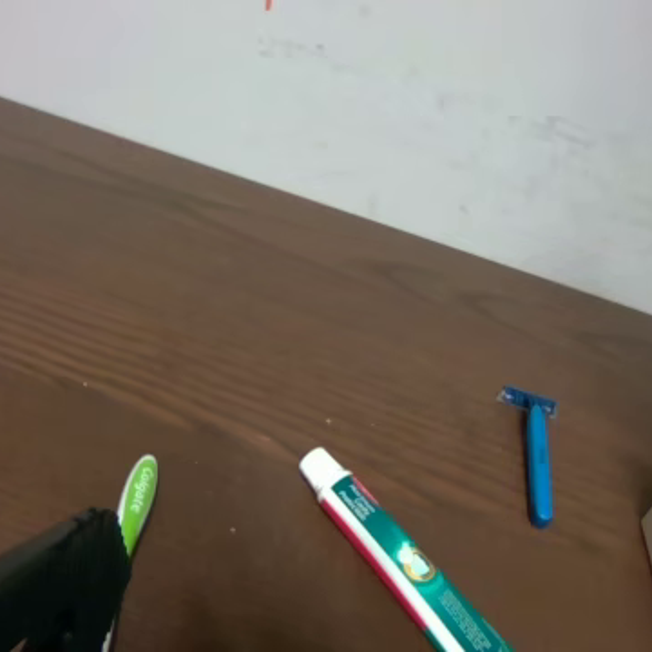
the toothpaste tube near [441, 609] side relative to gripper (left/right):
right
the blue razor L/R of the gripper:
right
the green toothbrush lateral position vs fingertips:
4.4 inches left
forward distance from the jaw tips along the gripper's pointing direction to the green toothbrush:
5.1 inches
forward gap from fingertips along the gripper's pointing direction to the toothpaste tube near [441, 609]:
4.1 inches
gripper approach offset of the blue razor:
10.8 inches
